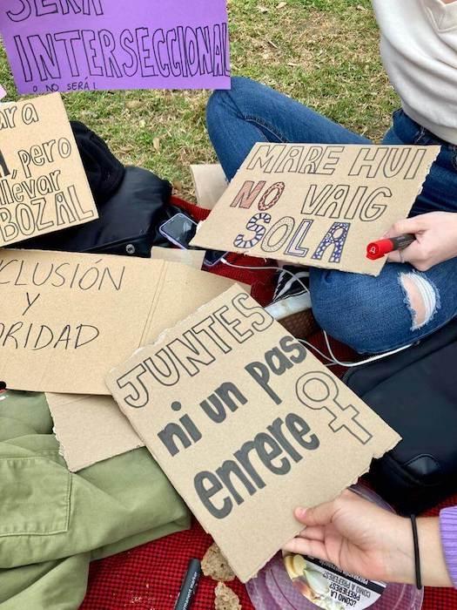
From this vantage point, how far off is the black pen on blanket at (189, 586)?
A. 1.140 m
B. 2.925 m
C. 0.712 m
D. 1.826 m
A

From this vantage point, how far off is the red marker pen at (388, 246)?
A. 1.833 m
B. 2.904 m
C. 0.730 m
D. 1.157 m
D

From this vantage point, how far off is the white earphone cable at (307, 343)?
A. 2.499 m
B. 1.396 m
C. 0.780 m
B

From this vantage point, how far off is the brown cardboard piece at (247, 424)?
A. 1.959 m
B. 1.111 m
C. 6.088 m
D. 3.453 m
B

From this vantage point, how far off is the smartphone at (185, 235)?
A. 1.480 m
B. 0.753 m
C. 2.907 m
A

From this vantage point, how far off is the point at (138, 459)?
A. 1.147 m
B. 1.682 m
A

